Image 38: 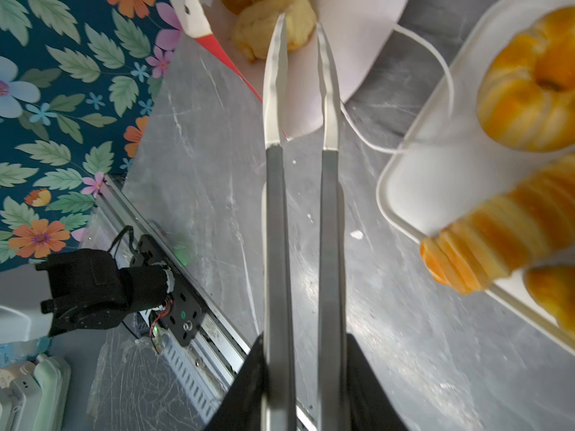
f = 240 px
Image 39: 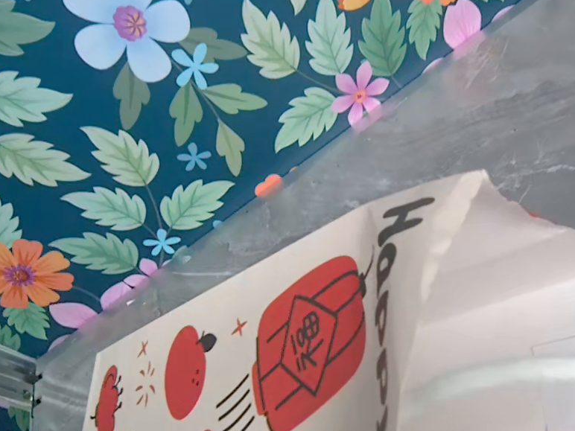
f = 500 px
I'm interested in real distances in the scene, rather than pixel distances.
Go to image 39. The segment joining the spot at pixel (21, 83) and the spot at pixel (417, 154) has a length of 32.0cm.
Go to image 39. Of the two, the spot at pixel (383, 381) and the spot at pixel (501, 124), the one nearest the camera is the spot at pixel (383, 381).
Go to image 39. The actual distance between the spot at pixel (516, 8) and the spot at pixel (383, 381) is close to 48.7cm.
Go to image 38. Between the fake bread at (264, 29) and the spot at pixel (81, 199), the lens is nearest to the fake bread at (264, 29).
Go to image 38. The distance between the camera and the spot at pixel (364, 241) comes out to 25.6cm.
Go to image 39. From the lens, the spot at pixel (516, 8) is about 48.4cm away.
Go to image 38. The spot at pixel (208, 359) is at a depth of 35.7cm.
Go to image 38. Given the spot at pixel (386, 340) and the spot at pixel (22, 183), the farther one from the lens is the spot at pixel (22, 183).
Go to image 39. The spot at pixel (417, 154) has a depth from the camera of 43.8cm.
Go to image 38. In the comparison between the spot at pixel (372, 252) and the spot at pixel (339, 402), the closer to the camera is the spot at pixel (339, 402).
